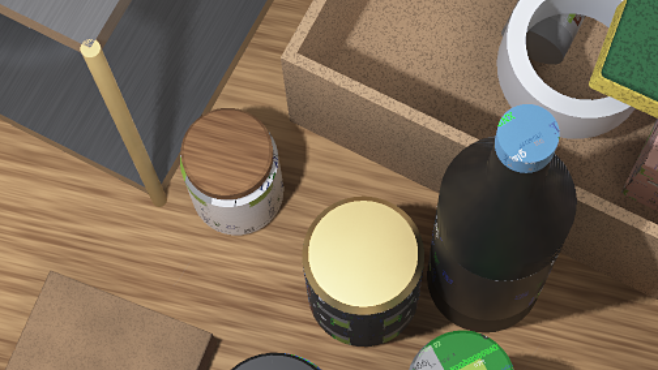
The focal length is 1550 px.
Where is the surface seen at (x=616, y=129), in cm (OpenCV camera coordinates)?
(19.7, -3.8, 106.8)

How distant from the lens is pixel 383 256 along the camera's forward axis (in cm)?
93.6

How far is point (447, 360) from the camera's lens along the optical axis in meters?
0.900

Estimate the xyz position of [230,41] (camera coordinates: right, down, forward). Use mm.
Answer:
(-69, -100, 1079)

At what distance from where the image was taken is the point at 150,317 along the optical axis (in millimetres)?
1005

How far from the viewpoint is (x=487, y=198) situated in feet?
2.691

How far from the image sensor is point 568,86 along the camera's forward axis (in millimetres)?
1078

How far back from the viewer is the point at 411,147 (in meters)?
0.998

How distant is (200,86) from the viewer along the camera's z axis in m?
1.069

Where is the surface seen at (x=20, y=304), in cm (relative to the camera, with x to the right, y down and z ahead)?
(-20.9, 8.1, 104.5)

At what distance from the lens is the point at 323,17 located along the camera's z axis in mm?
988

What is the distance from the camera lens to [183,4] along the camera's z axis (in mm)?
1087
